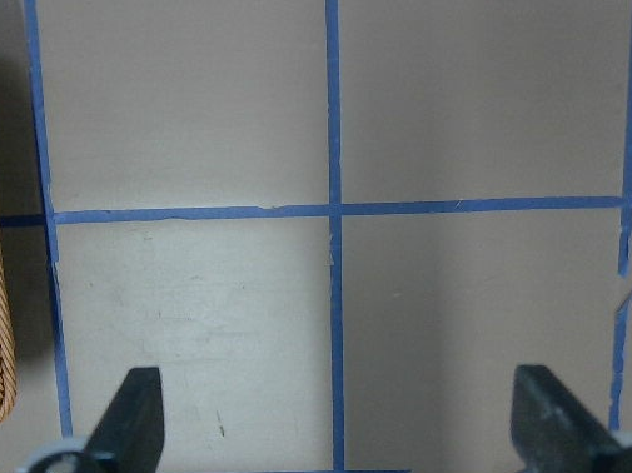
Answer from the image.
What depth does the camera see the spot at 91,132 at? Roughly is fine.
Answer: Approximately 47 cm.
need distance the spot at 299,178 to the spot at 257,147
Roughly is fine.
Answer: Approximately 4 cm.
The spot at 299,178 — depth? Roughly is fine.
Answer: Approximately 47 cm.
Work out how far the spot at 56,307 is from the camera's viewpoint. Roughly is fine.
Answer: Approximately 48 cm.
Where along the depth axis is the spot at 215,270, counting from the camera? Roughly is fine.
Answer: Approximately 48 cm.
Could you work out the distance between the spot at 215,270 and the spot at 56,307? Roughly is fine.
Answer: Approximately 14 cm.
